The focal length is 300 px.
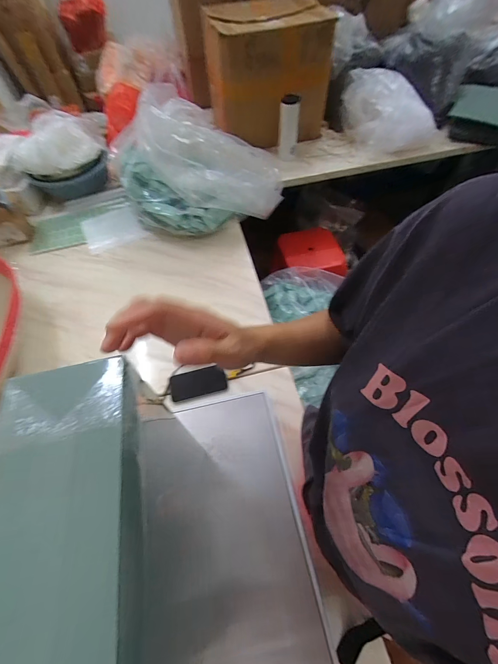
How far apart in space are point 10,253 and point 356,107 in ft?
4.865

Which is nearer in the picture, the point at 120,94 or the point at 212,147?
the point at 212,147

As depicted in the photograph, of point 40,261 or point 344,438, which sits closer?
point 344,438

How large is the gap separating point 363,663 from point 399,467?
0.482m

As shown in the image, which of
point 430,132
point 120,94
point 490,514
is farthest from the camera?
point 430,132

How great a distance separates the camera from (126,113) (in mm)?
1156

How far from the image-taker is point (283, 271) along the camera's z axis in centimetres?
101.0

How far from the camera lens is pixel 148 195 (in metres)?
0.967

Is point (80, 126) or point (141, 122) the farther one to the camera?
point (80, 126)

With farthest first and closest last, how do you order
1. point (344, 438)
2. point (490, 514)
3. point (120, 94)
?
point (120, 94), point (344, 438), point (490, 514)

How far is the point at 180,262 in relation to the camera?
97.8 centimetres

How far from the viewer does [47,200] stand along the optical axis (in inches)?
45.46

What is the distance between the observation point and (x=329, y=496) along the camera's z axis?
1.159ft

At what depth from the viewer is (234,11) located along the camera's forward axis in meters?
1.085

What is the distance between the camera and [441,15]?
1.178 m

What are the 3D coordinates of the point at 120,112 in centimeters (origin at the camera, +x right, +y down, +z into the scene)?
(-50.1, -85.7, 115.6)

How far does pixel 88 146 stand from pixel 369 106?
3.838ft

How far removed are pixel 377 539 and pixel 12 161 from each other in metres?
1.435

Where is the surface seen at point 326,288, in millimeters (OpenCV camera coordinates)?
(274, -154, 1050)

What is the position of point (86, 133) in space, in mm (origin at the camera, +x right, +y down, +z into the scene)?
(-585, -711, 1063)

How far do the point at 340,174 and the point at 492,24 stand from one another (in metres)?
1.241

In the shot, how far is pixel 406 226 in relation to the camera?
0.902 feet

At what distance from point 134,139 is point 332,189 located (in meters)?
1.138
